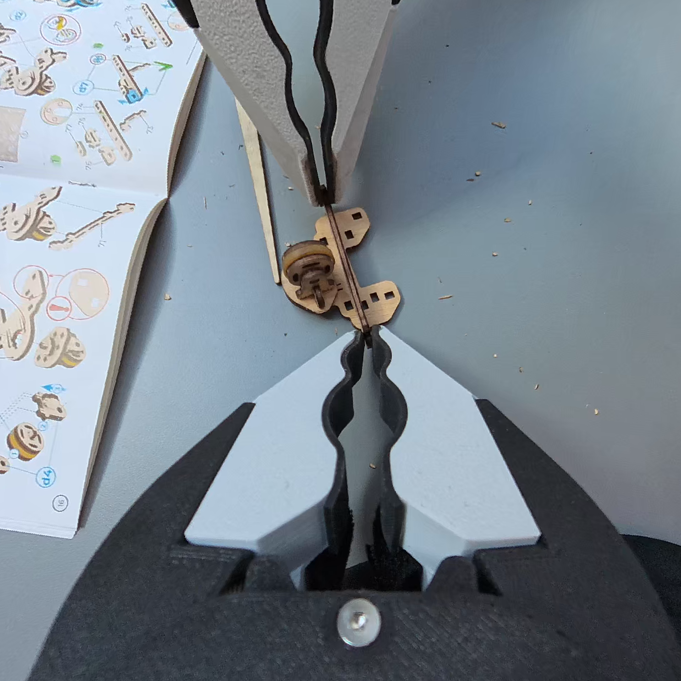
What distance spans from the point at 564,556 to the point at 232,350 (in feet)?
0.470

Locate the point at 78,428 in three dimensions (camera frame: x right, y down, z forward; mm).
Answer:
(-105, 37, 158)

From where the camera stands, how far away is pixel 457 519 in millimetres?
63

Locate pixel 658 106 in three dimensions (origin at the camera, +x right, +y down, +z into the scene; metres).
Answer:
(0.168, -0.121, 0.187)

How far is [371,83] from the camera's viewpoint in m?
0.134

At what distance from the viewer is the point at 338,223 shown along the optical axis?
179 mm

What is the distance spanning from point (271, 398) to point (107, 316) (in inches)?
4.17

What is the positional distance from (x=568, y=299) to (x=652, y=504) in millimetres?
93

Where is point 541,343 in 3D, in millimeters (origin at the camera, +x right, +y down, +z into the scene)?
(92, 2, 159)

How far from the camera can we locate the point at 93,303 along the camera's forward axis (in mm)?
167

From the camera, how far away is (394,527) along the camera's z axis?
0.073 m

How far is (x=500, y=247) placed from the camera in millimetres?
173

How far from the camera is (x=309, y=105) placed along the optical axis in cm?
20.1

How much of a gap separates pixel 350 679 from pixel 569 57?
278 millimetres

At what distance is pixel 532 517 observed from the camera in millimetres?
63

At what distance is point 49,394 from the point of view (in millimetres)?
162

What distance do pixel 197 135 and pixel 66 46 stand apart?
8.5 centimetres

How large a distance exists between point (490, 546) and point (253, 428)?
0.185 feet
